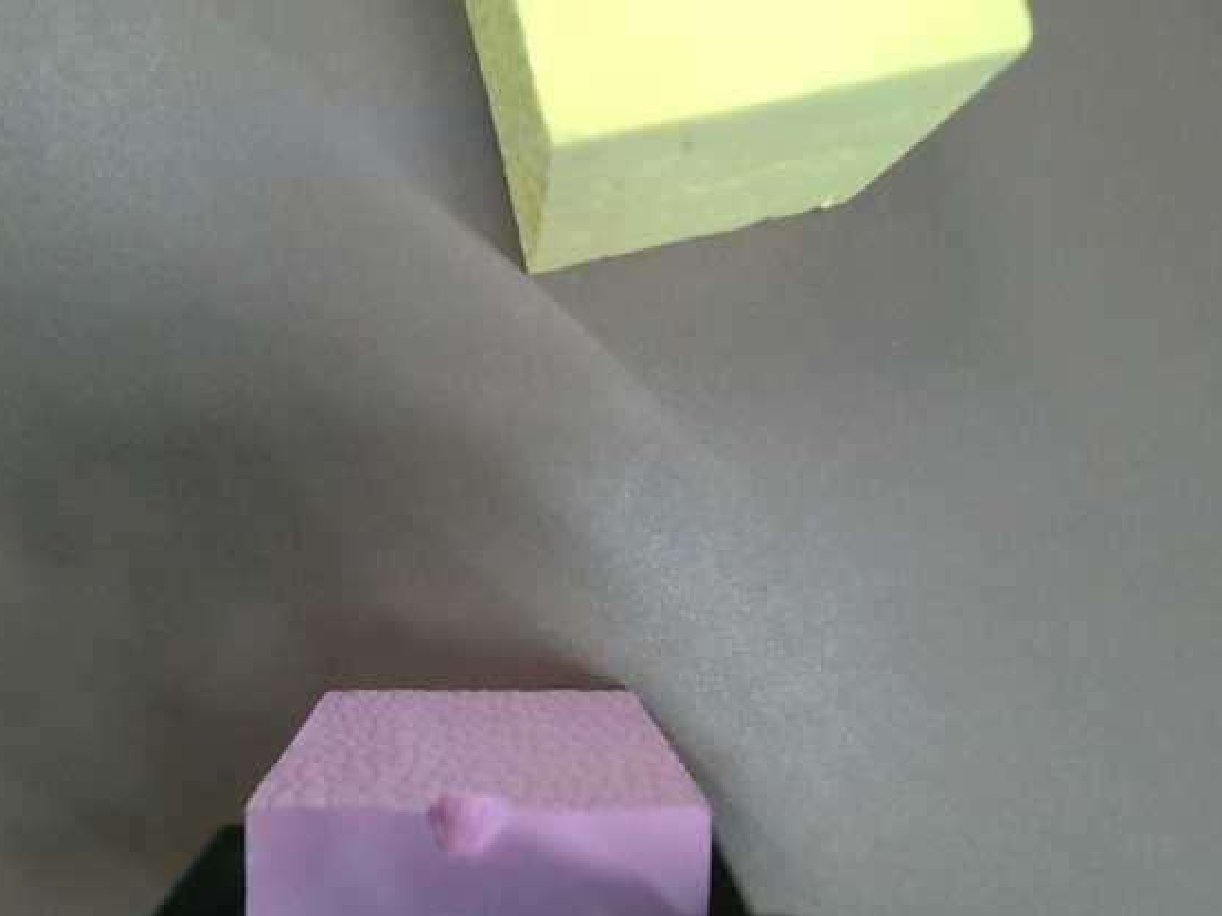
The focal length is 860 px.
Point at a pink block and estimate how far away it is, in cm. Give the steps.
Position in the image: (482, 863)
Endpoints: (249, 878), (708, 878)
Apparent size = 708 − 249 = 459 px
Actual size ≈ 5.9 cm
Distance from the camera = focal length × actual size / apparent size = 860 × 5.9 / 459 = 11.1 cm
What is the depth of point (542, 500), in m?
0.165
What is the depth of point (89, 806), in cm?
16.4
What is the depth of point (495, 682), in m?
0.166
